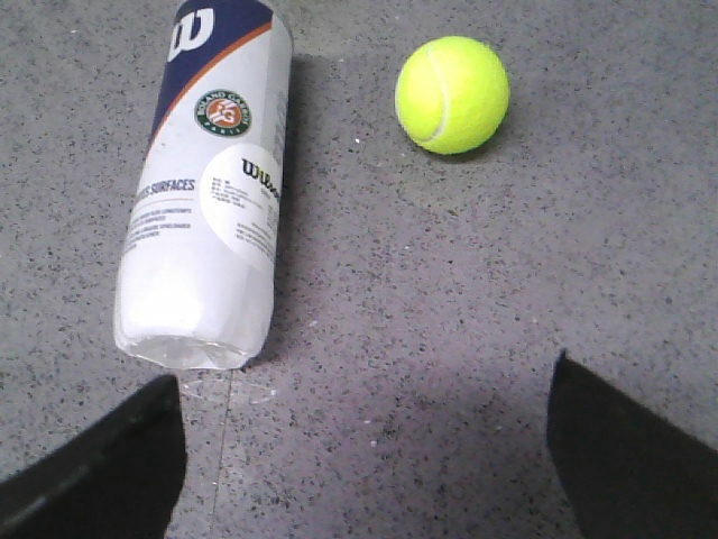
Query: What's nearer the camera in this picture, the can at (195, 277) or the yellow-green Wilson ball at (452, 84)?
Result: The can
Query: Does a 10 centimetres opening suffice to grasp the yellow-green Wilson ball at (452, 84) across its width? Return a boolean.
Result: True
